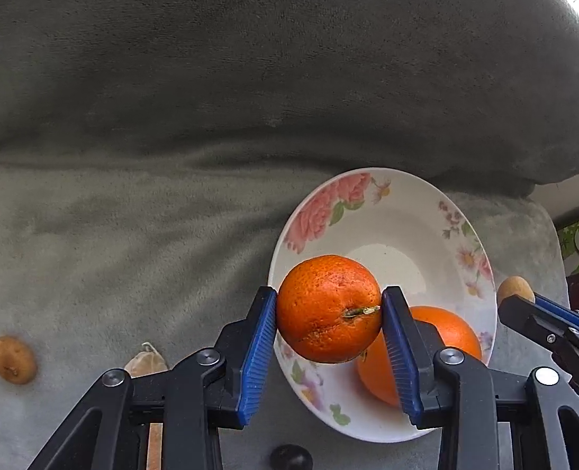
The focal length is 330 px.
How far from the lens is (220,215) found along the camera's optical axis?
196mm

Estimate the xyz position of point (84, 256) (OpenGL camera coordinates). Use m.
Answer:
(-0.121, -0.014, -0.164)

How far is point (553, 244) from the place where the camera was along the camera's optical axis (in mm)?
315

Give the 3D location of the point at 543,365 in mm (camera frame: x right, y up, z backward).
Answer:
(270, -152, -255)

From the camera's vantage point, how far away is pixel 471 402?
54mm

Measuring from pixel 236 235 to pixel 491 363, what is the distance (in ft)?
0.794

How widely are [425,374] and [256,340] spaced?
45 mm

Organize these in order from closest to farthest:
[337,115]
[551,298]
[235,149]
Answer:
[337,115] < [235,149] < [551,298]

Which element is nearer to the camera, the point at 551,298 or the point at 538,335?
the point at 538,335

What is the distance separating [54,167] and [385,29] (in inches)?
8.45

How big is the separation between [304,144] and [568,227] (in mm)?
692

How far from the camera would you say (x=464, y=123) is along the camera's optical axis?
20.5 centimetres

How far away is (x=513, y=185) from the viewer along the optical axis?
0.305 m

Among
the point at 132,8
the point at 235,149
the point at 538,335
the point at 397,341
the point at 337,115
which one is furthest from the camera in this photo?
the point at 235,149

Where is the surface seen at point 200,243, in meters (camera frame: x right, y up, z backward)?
(-0.052, -0.006, -0.187)

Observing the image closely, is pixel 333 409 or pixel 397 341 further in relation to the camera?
pixel 333 409

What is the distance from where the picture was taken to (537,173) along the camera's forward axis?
278mm

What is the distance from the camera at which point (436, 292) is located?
0.749 ft

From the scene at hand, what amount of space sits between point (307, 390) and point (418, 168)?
19.7 cm

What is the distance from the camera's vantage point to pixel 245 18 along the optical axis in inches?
4.87

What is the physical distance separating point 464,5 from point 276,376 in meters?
0.226

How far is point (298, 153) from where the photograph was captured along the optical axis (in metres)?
0.229

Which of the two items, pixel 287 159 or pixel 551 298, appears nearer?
pixel 287 159
